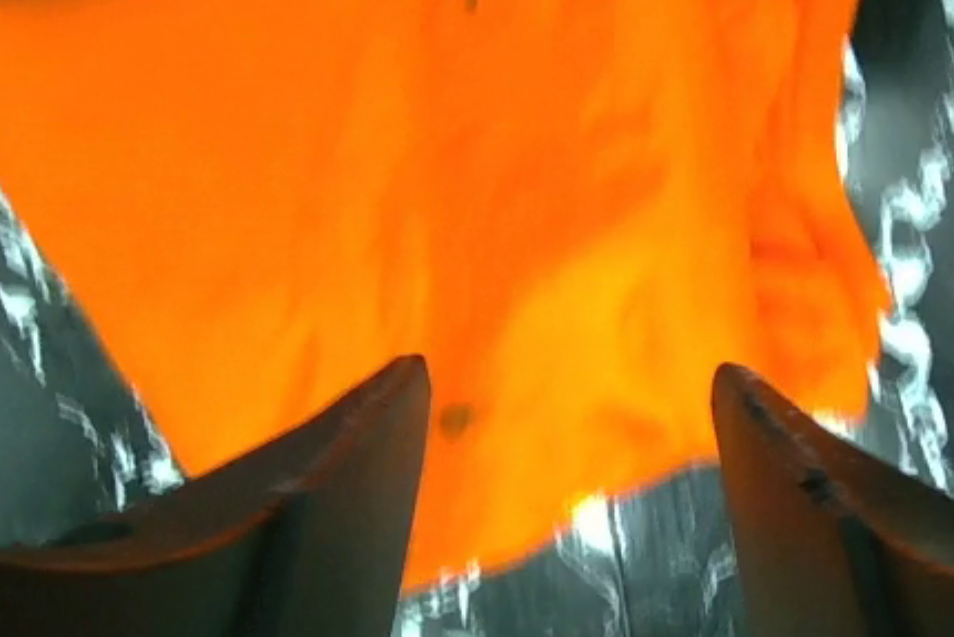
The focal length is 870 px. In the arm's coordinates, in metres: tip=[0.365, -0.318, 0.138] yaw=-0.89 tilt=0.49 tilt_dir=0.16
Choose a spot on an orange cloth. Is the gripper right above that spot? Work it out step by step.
Orange cloth: at (473, 87)
Spot straight below the gripper: (487, 200)
Offset right in the picture ≈ -0.002 m
Offset up in the picture ≈ 0.028 m
Picture right, in the arm's axes = (cos(yaw), sin(yaw)) = (cos(-0.89), sin(-0.89)) = (0.629, -0.777)
Picture up, in the arm's axes = (-sin(yaw), cos(yaw)) = (0.777, 0.629)
Move = offset right × picture right + offset up × picture up = -0.002 × (0.629, -0.777) + 0.028 × (0.777, 0.629) = (0.020, 0.019) m
Goal = tip + move = (0.365, -0.318) + (0.020, 0.019) = (0.385, -0.299) m
Length of the move = √(0.020² + 0.019²) = 0.028 m
Lined up (within 0.02 m)? 0.028 ≥ 0.02, so no
